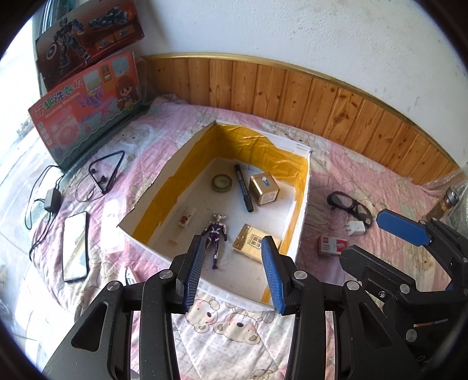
Quick check: width of the tape roll at (222, 183)? No need to be exact. Tell me briefly.
About 2 inches across.
Estimate the distance between the camera and the small red-white box at (333, 245). No need to be exact. Tell me briefly.
12 inches from the camera.
From this photo, how wide is the gold tin at (263, 191)? No need to be exact. Tell me briefly.
Just about 2 inches.
Please estimate how far the tape roll at (222, 183) lies from the yellow packet at (253, 243). No need to be exact. Tell me briefly.
Roughly 6 inches.
How far apart, point to point, are the small red-white box at (333, 245) and the white charger plug at (356, 228)? No need to be exact. Tell me briefly.
It comes to 3 inches.
